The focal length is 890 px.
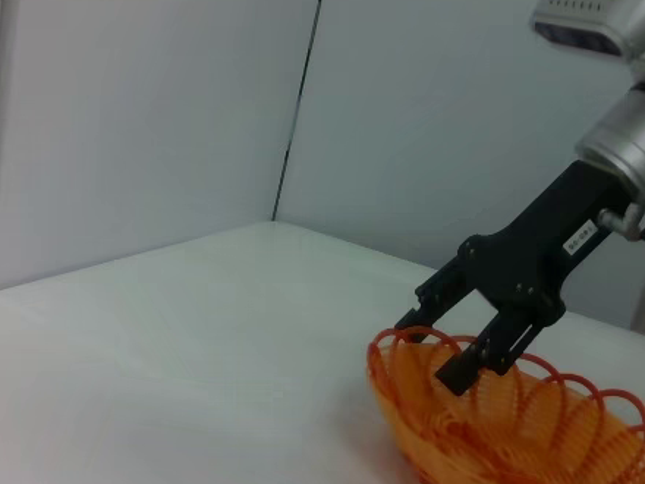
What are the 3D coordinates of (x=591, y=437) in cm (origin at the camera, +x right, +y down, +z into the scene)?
(14.1, 10.3, 47.5)

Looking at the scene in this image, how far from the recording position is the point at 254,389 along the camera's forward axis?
505 mm

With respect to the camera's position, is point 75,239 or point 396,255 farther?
point 396,255

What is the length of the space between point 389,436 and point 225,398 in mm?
92

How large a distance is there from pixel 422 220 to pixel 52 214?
1.286 ft

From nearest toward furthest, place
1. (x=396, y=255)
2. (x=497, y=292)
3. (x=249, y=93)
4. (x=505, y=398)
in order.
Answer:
(x=497, y=292) < (x=505, y=398) < (x=249, y=93) < (x=396, y=255)

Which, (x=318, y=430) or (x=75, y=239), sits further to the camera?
(x=75, y=239)

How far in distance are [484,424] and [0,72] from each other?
33.9 cm

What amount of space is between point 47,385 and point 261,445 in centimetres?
11.5

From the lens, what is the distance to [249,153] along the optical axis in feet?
2.668

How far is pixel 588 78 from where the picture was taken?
2.616ft

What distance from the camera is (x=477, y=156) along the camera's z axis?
0.839 meters

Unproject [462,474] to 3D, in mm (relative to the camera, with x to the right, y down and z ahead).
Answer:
(60, 99, 382)

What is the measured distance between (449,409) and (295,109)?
17.42 inches

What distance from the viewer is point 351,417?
0.499 metres

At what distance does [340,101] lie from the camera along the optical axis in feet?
2.843

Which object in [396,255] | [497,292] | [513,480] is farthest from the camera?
[396,255]

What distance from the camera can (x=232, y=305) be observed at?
63.3 centimetres

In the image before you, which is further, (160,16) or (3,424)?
(160,16)

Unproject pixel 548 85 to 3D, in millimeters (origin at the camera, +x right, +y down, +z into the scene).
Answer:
(201, -139, 809)

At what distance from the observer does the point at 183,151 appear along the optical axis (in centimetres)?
71.1

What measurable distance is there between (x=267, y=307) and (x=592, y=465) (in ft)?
0.869

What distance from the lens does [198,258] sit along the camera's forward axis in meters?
0.726
